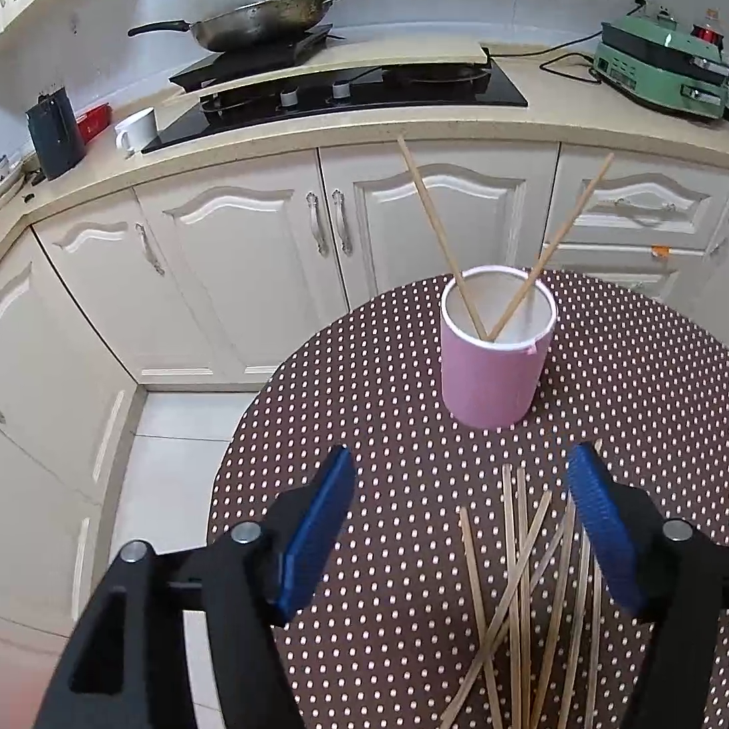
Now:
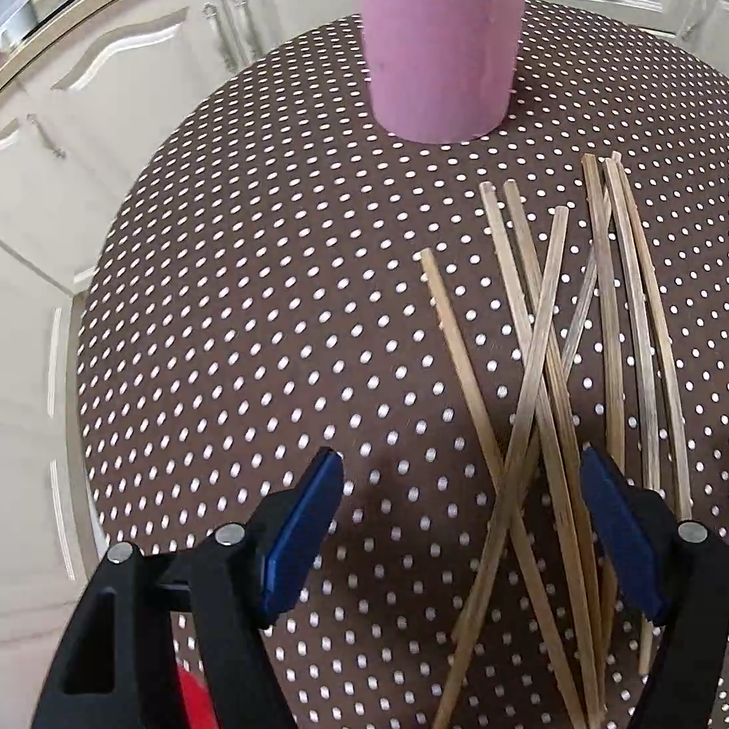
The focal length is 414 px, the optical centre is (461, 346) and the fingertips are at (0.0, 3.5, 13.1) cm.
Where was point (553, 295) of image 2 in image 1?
[532, 543]
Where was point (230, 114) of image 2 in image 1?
[337, 360]
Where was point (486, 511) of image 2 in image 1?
[473, 653]
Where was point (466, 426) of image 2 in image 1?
[470, 608]
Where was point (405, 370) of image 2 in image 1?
[441, 574]
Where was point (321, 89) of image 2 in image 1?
[405, 360]
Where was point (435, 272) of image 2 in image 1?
[466, 521]
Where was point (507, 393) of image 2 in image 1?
[496, 594]
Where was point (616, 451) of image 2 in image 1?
[552, 636]
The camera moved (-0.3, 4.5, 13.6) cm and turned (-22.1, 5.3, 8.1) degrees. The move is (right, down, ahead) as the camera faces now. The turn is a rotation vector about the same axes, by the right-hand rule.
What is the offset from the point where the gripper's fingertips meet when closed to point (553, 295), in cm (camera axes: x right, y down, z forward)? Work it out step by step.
Same point in image 1: (532, 543)
Lens distortion: too large to triangulate
Estimated depth ≈ 16.3 cm
Right of the camera = (x − centre x) × depth ÷ focal length = (553 − 461) × 16.3 ÷ 414 = 3.6 cm
Down from the camera = (y − centre y) × depth ÷ focal length = (295 − 346) × 16.3 ÷ 414 = -2.0 cm
From the fingertips = (right, down, depth) − fingertips = (3.6, -2.0, 16.3) − (0.0, 3.5, 13.1) = (3.6, -5.5, 3.2) cm
Between the fingers? no
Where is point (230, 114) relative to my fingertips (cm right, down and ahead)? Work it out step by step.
Same point in image 1: (337, 360)
Lens distortion: too large to triangulate
Estimated depth ≈ 21.3 cm
Right of the camera ≈ -15.5 cm
Down from the camera ≈ -15.5 cm
From the fingertips = (right, down, depth) − fingertips = (-15.5, -15.5, 21.3) − (0.0, 3.5, 13.1) = (-15.5, -19.0, 8.2) cm
Between the fingers? no
